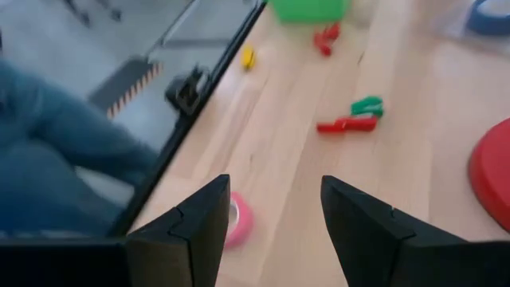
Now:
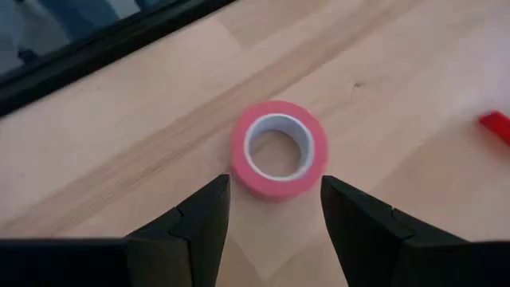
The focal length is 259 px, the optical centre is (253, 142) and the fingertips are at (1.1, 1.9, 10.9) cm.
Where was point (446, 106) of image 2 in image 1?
[301, 132]
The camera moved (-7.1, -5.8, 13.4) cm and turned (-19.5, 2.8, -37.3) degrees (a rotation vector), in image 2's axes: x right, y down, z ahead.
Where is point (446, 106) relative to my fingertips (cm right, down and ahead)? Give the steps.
Same point in image 1: (301, 132)
Lens distortion: small
Corrected for the turn = (301, 132) rotated by (19.5, -2.8, 37.3) degrees = (316, 76)
Parallax in x = 316 - 446 = -130 px
Pixels from centre = 316 - 253 = 63 px
Depth = (focal length · move right - pixels from centre · move ahead) / parallax = (259 · (-7.1) - 63 · 13.4) / (-130) = (-1838.9 - 844.2) / (-130) = -2683.1 / (-130) = 20.6 cm
Right of the camera ≈ 15.5 cm
Down from the camera ≈ -2.9 cm
From the fingertips = (right, down, depth) - fingertips = (15.5, -2.9, 20.6) - (1.1, 1.9, 10.9) = (14.4, -4.8, 9.7) cm
Between the fingers? no
